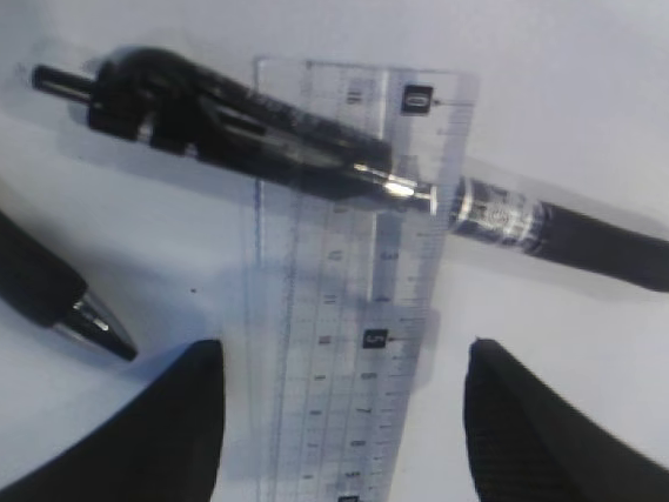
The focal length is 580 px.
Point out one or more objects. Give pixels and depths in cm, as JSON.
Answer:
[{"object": "translucent ruler", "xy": [346, 319], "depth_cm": 12.2}, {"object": "black pen", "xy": [310, 144], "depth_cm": 9.8}]

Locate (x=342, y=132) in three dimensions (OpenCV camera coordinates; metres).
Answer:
(0.001, -0.021, 0.100)

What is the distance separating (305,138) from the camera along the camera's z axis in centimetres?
9.8

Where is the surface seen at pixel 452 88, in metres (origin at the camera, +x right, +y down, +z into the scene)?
(0.022, -0.030, 0.106)

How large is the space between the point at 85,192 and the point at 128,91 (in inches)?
0.90

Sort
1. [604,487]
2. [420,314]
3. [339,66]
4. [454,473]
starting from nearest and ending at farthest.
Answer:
[604,487]
[339,66]
[420,314]
[454,473]

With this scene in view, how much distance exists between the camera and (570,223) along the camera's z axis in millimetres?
117

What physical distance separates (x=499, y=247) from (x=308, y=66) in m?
0.056

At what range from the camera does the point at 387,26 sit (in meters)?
0.099

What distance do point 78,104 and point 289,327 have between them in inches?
2.29

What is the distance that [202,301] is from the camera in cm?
11.6

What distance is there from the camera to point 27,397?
118 mm

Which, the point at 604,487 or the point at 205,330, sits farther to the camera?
the point at 205,330

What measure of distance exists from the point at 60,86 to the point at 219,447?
2.79 inches

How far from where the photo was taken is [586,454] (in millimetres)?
79

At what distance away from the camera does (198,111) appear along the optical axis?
0.091m

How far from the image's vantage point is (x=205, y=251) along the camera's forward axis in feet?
0.365

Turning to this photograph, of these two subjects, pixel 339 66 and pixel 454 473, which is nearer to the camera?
pixel 339 66
